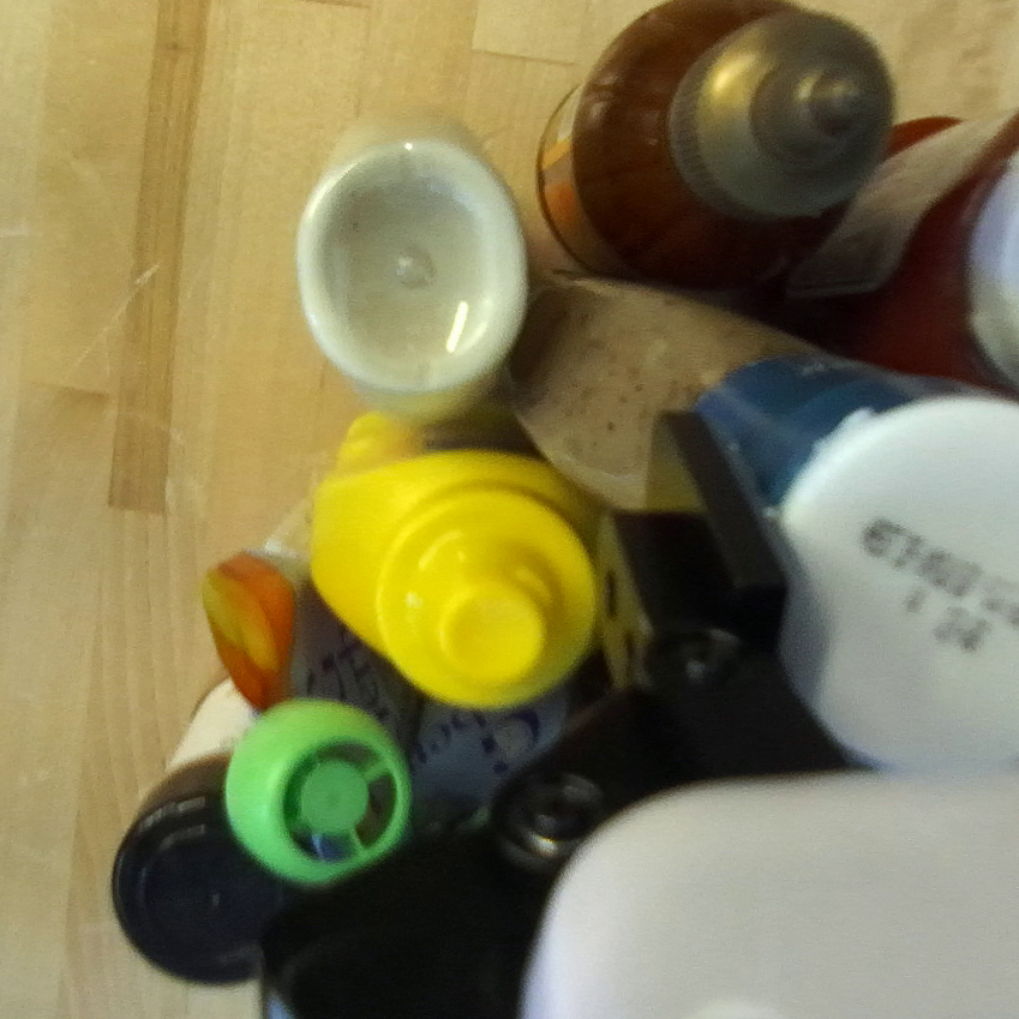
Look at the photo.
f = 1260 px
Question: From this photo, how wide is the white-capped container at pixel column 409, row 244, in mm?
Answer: 39

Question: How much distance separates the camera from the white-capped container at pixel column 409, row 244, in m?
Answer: 0.215

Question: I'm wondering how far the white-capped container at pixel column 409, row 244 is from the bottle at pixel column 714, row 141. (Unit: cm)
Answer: 5.2

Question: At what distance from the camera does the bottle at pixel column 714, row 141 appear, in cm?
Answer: 19.5

